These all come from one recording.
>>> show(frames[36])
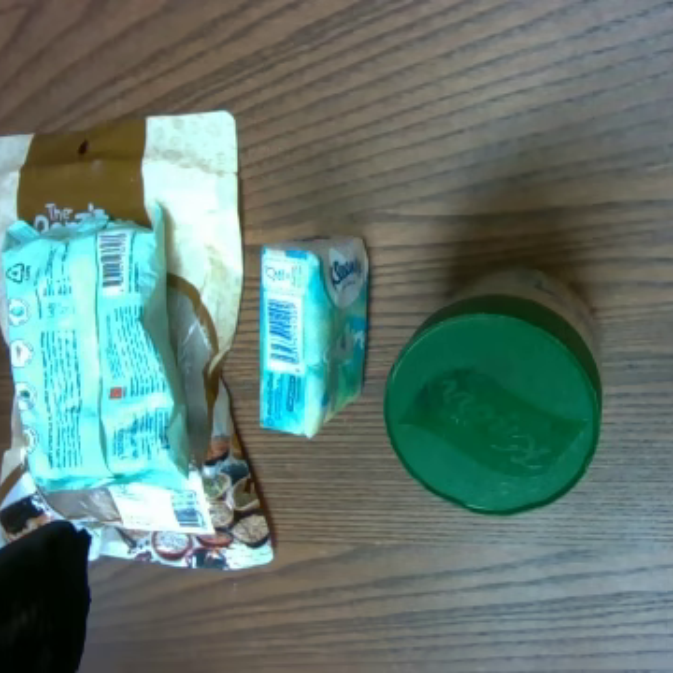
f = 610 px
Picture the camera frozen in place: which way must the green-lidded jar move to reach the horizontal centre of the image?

Left.

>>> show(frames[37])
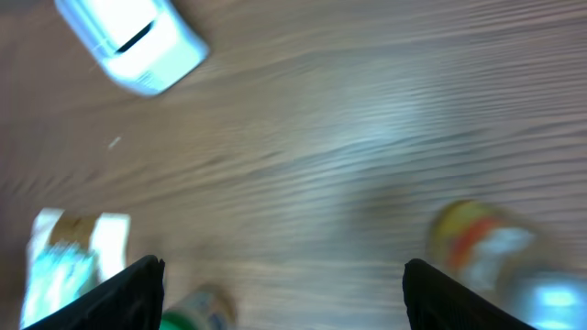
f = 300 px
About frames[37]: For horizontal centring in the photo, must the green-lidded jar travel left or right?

Right.

